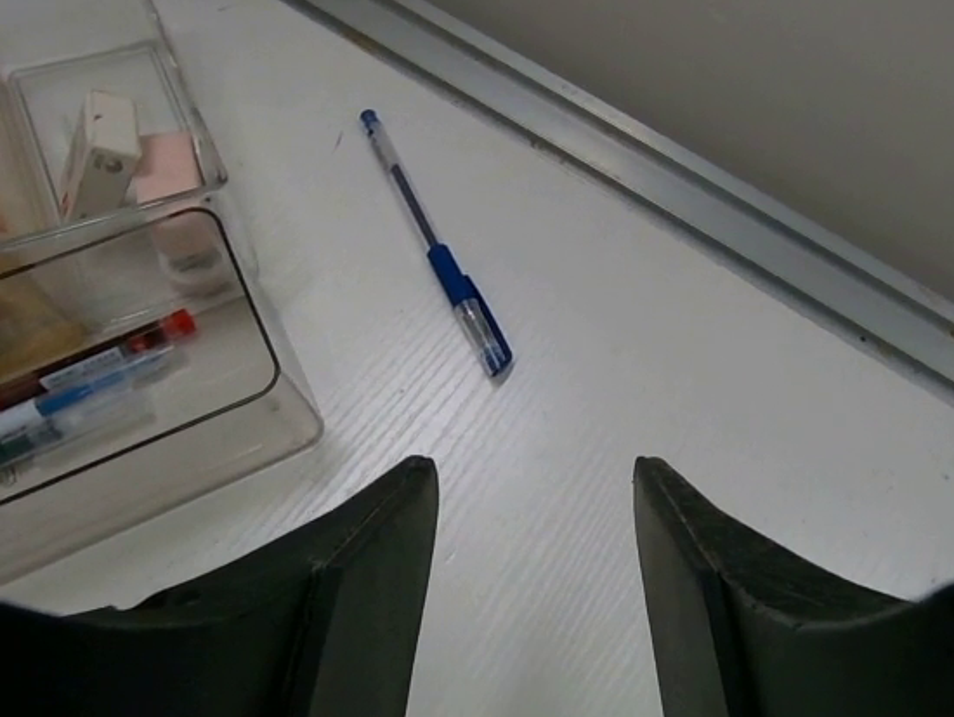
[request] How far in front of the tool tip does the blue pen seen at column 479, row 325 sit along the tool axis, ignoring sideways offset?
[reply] approximately 4.8 in
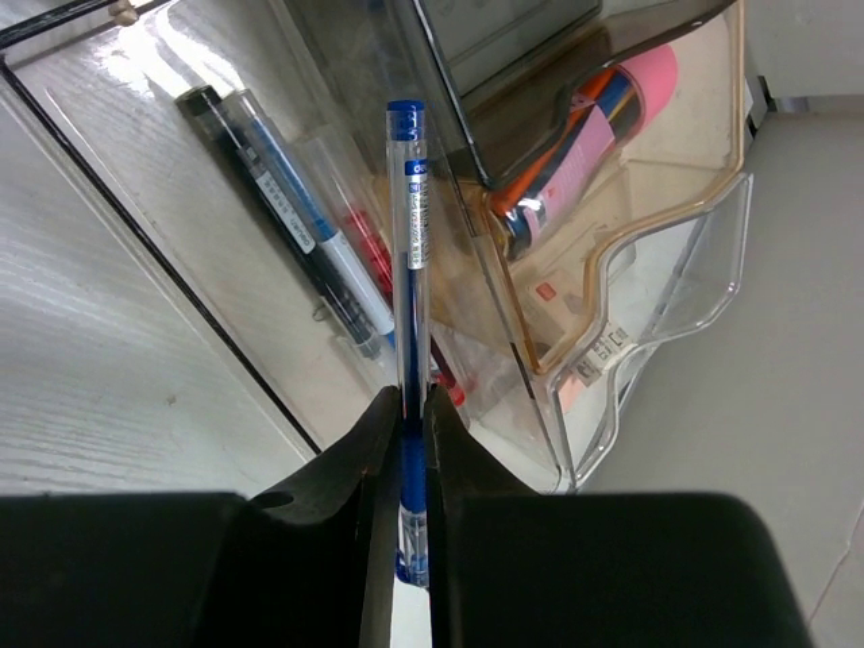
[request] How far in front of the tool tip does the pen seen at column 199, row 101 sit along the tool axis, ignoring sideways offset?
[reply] approximately 2.7 in
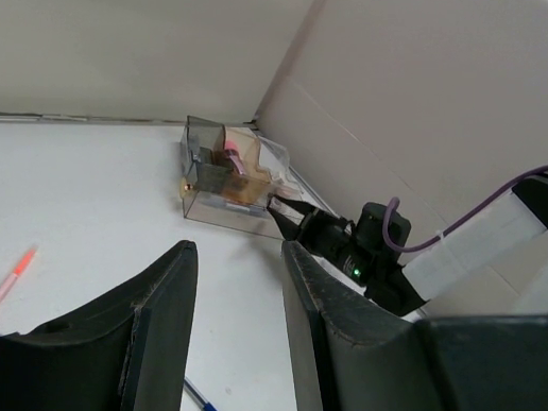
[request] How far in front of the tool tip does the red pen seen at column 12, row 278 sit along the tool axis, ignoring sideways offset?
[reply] approximately 6.0 in
